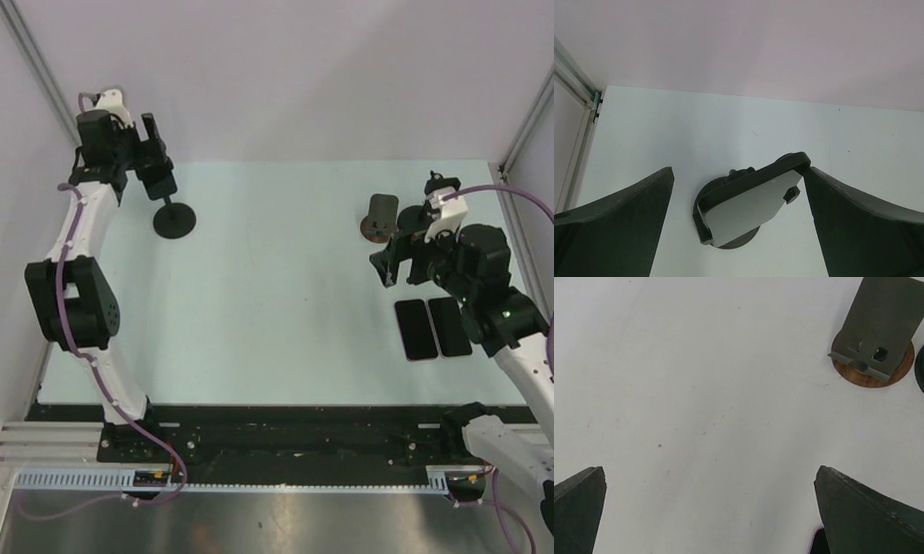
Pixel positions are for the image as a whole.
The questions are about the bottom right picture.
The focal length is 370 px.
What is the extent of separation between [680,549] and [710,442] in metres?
0.128

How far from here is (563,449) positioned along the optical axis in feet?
1.507

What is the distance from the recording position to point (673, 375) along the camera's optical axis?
0.484 meters

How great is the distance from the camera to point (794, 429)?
43.5 cm

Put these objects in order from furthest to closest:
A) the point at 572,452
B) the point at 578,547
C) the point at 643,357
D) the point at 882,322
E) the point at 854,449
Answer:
the point at 643,357 > the point at 572,452 > the point at 854,449 > the point at 882,322 > the point at 578,547

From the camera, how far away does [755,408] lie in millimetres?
452

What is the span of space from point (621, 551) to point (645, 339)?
0.286 m

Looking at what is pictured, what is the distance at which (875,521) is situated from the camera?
98mm

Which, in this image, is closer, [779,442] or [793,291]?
[779,442]

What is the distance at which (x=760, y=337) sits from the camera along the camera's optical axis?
1.611ft

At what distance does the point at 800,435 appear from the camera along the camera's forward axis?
431 mm

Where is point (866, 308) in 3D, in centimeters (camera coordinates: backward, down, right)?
(-38.7, -10.9, 12.9)

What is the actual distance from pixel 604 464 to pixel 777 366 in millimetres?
251

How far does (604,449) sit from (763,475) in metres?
0.203

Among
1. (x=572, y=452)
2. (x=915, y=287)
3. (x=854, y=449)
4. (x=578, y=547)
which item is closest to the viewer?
(x=578, y=547)

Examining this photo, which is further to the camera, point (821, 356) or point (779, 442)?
point (821, 356)

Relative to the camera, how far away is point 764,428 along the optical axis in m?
0.440

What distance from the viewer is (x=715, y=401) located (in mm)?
462

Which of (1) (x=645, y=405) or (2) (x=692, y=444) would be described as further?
(1) (x=645, y=405)

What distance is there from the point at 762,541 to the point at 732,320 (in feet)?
0.960

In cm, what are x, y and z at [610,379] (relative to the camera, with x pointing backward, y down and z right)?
(-49.4, -5.0, -17.7)

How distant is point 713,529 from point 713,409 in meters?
0.147

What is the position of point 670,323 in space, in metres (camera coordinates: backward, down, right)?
(-0.518, -0.131, -0.098)
